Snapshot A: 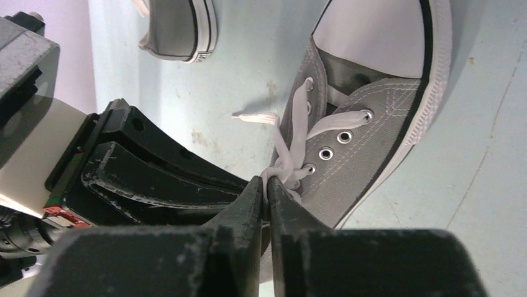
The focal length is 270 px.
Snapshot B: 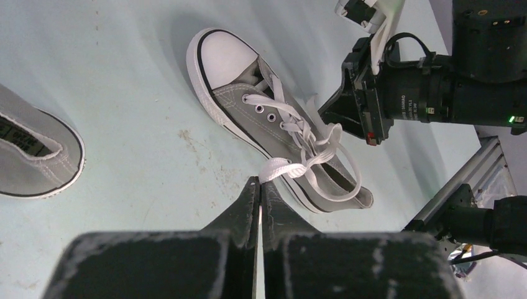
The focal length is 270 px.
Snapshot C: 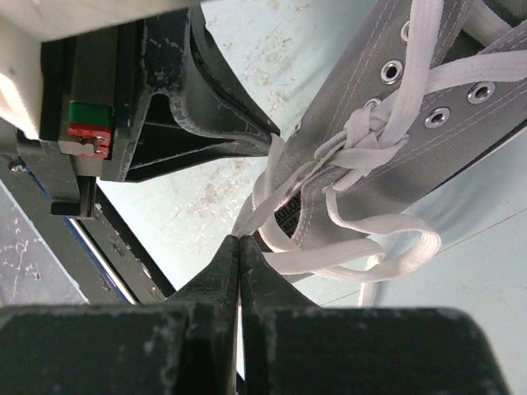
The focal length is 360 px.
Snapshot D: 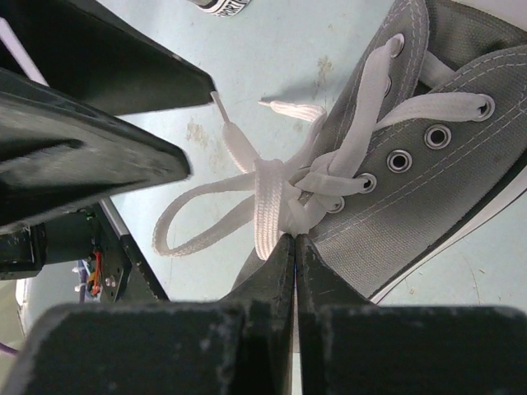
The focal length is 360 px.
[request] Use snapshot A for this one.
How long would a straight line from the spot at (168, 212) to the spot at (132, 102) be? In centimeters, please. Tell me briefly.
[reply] Approximately 38.3 centimetres.
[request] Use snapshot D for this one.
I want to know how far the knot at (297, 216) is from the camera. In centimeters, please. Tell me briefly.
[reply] Looks like 14.5 centimetres.
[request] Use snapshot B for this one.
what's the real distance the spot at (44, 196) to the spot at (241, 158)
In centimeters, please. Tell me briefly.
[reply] Somewhere around 17.6 centimetres.
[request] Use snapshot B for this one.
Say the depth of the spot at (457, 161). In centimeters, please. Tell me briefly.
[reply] Around 54.3 centimetres.
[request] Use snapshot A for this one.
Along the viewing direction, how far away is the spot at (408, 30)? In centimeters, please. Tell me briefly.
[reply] Roughly 13.4 centimetres.
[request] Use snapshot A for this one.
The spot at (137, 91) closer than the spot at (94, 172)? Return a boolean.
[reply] False
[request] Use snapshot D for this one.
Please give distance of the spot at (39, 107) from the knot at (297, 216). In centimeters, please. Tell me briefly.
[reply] Approximately 9.4 centimetres.
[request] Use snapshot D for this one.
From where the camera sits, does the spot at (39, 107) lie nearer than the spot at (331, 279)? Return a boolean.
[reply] False
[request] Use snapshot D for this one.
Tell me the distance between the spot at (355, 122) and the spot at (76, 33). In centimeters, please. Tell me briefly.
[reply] I get 12.6 centimetres.
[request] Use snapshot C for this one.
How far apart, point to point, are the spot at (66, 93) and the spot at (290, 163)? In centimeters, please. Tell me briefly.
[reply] Somewhere around 11.6 centimetres.
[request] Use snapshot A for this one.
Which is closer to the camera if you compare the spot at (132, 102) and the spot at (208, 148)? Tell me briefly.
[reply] It's the spot at (208, 148).
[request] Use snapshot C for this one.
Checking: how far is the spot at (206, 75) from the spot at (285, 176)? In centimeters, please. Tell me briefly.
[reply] approx 6.6 centimetres
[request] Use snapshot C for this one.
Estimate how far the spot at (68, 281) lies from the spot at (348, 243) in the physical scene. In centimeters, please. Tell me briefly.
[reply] Around 36.5 centimetres, point to point.
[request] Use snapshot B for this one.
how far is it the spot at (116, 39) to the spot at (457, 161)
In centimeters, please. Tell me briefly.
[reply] Looks like 62.2 centimetres.
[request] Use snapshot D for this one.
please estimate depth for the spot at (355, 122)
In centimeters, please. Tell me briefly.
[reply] Maybe 13.4 centimetres.
